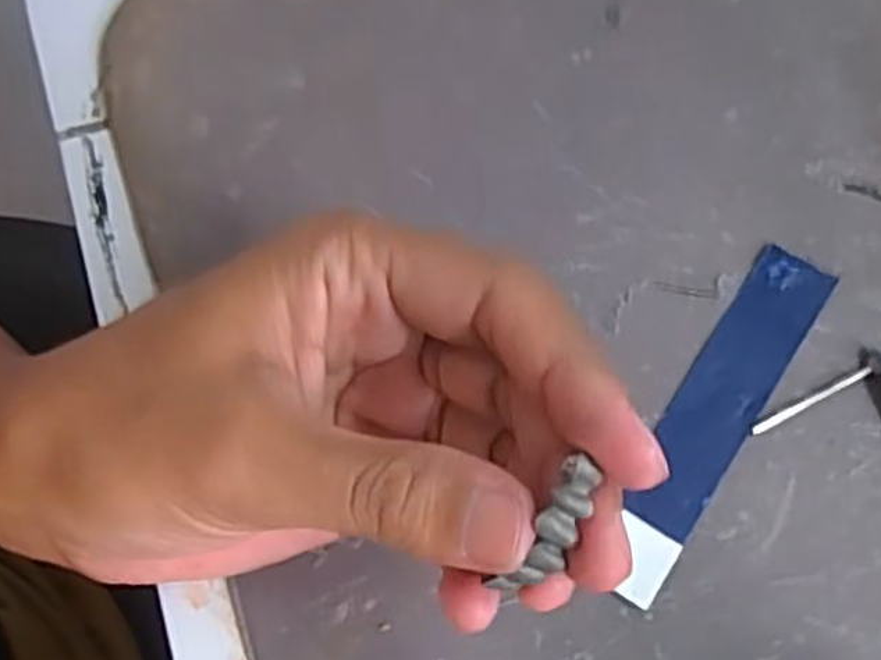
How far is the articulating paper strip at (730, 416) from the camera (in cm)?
24.5
